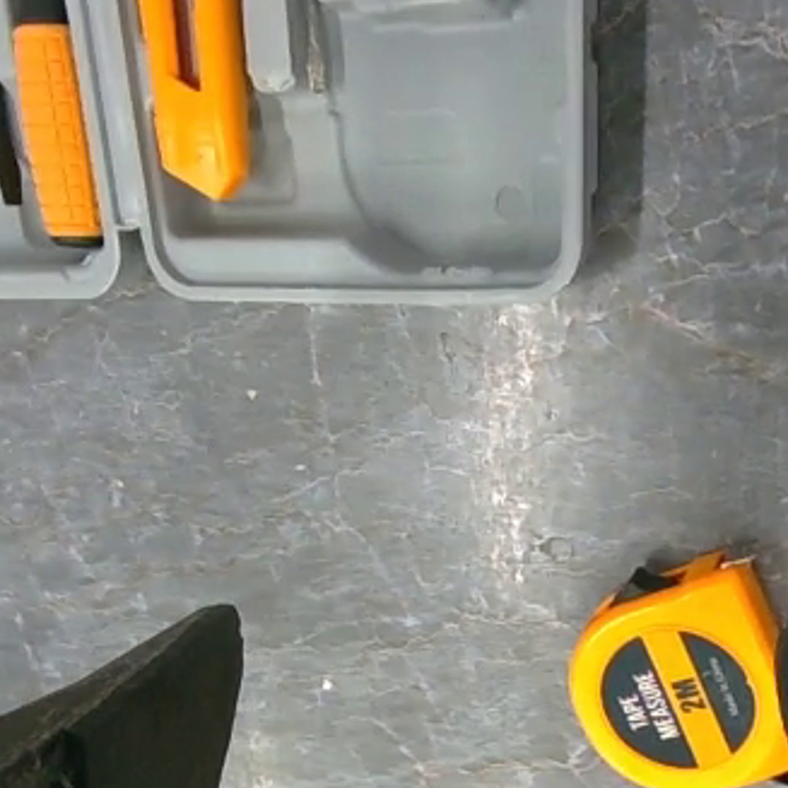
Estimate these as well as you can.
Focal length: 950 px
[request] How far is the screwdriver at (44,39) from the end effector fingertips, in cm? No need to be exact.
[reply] Approximately 21 centimetres.
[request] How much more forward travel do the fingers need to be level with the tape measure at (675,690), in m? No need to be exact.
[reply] Around 0.04 metres to go.
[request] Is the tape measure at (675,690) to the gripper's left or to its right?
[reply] Pretty sure it's right.
